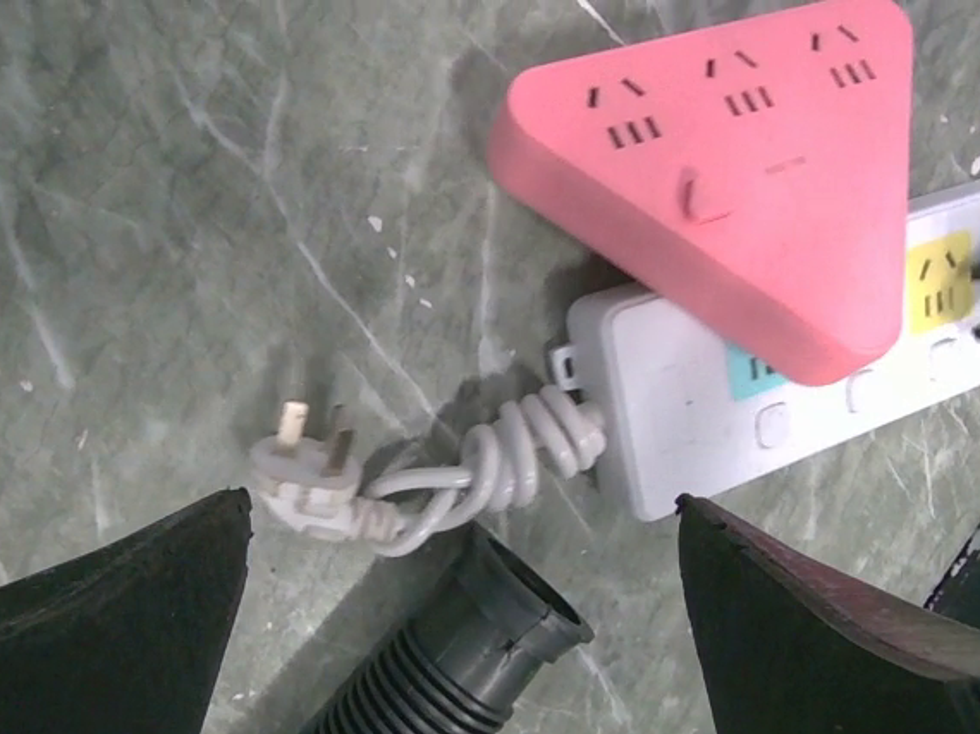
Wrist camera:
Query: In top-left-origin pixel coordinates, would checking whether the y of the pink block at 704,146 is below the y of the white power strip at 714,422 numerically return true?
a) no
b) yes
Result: b)
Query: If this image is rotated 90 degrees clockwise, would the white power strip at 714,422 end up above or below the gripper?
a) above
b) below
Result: b)
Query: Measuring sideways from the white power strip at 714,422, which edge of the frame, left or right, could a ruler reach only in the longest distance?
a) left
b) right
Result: a)
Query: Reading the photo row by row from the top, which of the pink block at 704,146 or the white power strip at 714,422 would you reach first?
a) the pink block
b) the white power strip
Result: a)
